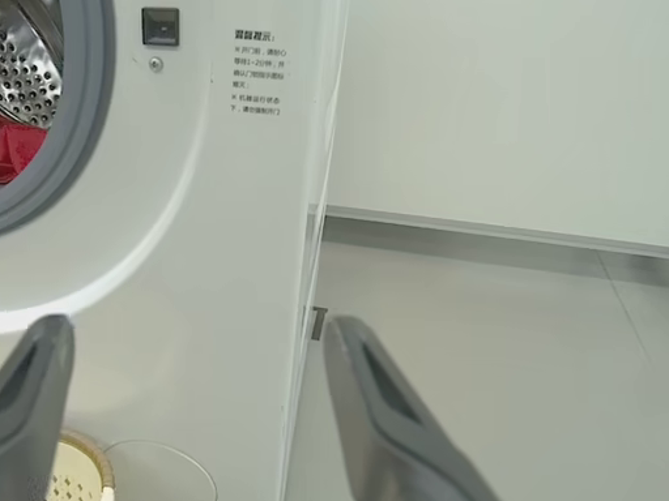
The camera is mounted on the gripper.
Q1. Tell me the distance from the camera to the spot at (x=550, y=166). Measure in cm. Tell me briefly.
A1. It's about 101.7 centimetres away.

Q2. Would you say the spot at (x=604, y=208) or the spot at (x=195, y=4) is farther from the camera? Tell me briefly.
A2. Looks like the spot at (x=604, y=208).

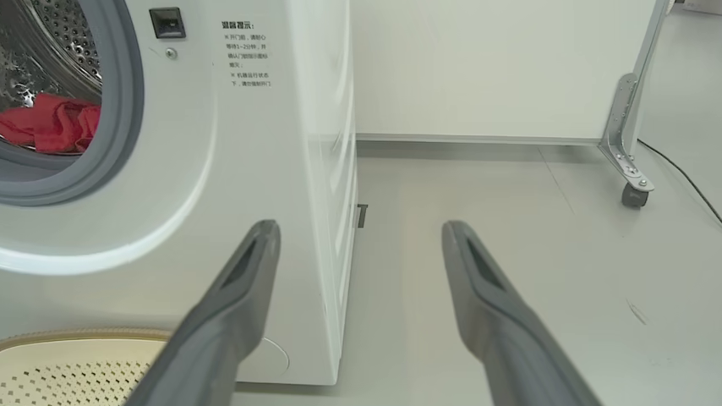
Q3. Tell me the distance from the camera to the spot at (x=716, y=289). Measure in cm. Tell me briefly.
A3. It's about 66.4 centimetres away.

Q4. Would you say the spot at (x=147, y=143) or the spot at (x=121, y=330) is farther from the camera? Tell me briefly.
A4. Looks like the spot at (x=121, y=330).

